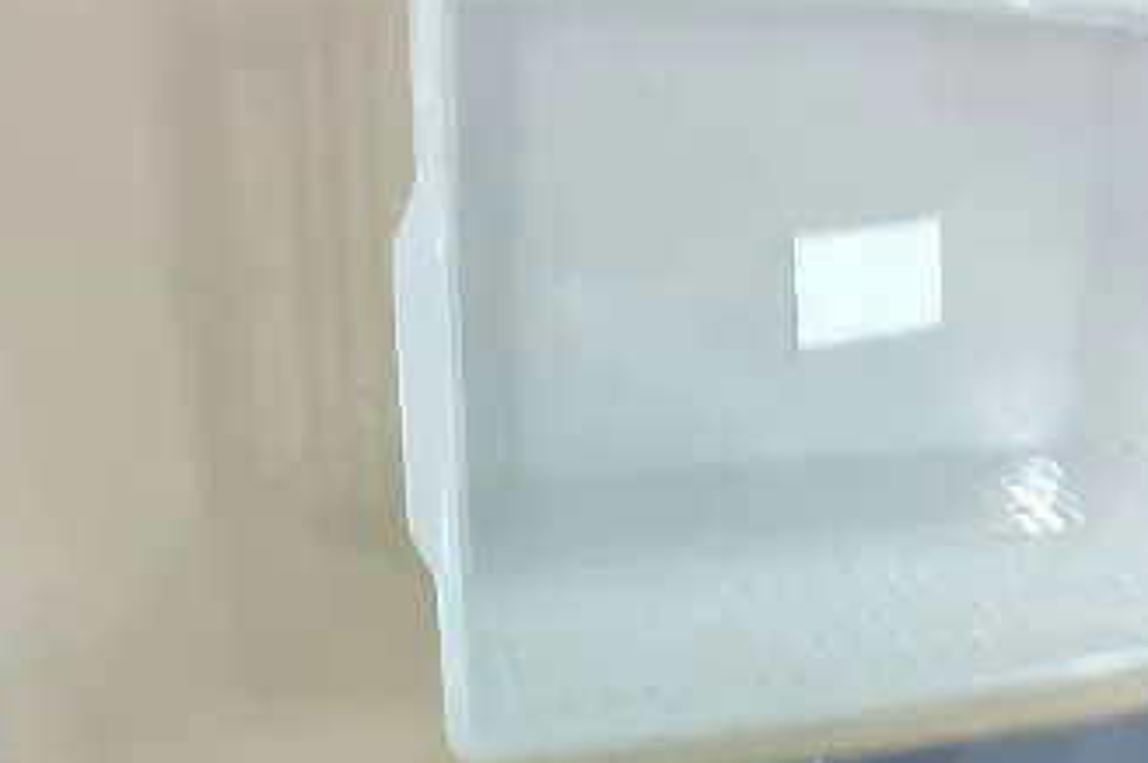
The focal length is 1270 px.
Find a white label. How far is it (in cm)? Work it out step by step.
Position in the image: (869, 278)
Edges: (861, 225), (875, 336)
Span in the image = √((875 − 861)² + (336 − 225)²) = 112 px
Actual span ≈ 3.6 cm
Depth = focal length × actual span ÷ span in the image = 1270 × 3.6 ÷ 112 = 40.8 cm
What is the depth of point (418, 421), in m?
0.300
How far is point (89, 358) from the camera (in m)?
0.345
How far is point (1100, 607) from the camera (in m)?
0.405
